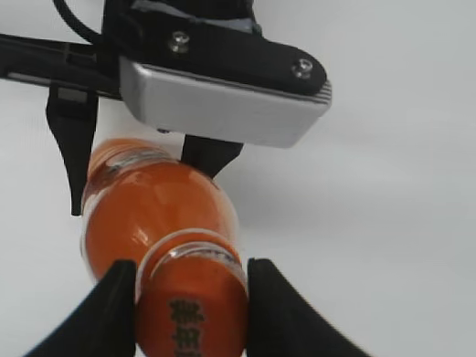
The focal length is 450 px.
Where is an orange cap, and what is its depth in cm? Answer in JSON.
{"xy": [192, 306], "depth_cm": 10.6}
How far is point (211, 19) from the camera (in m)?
0.163
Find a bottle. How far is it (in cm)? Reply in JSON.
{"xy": [155, 214], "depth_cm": 15.4}
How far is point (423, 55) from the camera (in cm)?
37.3
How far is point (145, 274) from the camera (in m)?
0.116
